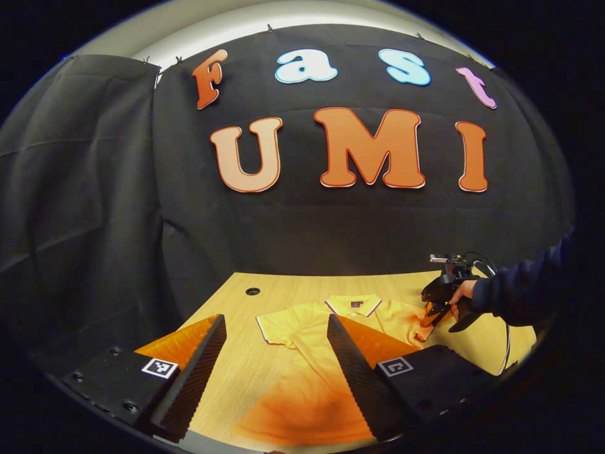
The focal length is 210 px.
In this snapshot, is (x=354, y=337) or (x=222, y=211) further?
(x=222, y=211)

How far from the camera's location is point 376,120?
57.8 centimetres

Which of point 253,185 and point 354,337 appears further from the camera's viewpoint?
point 253,185

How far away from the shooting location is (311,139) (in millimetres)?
661

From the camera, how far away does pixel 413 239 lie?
690 millimetres

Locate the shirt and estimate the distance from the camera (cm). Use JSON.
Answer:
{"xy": [306, 378], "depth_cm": 33.0}

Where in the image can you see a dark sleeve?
(515, 296)

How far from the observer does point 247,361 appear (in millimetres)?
381

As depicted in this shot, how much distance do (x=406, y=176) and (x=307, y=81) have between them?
54.7 cm

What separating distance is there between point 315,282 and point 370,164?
1.827ft

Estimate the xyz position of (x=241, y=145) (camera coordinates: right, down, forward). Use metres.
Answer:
(-0.231, -0.367, 0.713)

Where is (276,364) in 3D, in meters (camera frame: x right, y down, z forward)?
(-0.047, 0.376, 0.376)

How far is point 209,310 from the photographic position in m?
0.599

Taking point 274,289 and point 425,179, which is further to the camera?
point 274,289

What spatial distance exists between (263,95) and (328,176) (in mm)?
461

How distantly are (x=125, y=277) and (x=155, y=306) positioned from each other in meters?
0.210

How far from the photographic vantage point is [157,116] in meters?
0.673

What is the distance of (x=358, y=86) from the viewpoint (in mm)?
549

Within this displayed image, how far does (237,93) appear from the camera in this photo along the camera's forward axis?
0.644m

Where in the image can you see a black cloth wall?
[79,220]
